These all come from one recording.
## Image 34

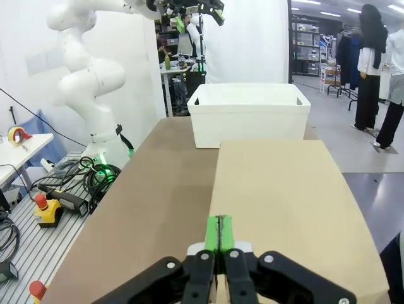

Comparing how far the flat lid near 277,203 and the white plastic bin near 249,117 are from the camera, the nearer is the flat lid.
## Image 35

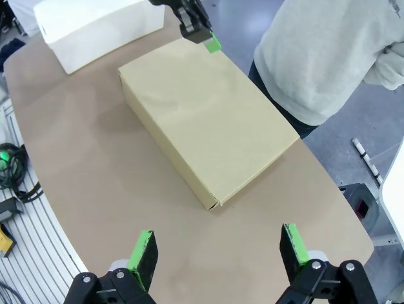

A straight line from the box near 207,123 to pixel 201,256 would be 27 cm long.
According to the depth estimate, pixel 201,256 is 45 cm from the camera.
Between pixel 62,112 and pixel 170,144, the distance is 34 cm.
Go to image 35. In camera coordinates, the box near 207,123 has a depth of 42 cm.
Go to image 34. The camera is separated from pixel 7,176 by 71 cm.
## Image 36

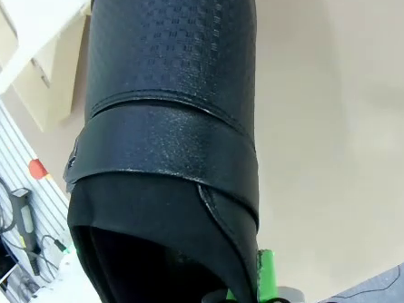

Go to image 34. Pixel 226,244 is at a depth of 11 cm.
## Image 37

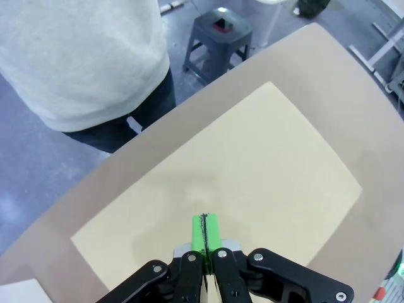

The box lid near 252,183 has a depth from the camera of 26 cm.
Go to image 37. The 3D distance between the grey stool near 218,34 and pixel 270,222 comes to 106 cm.
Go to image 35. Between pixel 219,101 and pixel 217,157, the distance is 11 cm.
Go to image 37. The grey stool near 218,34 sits 105 cm from the camera.
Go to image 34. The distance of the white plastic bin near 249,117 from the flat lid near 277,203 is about 36 cm.
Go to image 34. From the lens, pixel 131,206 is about 50 cm away.
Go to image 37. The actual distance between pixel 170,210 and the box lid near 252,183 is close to 10 cm.
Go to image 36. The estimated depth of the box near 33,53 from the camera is 27 cm.
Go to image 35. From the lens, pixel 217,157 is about 40 cm away.
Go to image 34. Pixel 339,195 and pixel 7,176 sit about 111 cm from each other.
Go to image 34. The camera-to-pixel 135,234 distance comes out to 43 cm.
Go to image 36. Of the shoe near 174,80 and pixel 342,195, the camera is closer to the shoe near 174,80.
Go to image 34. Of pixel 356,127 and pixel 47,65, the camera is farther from pixel 356,127.
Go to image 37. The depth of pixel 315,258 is 36 cm.
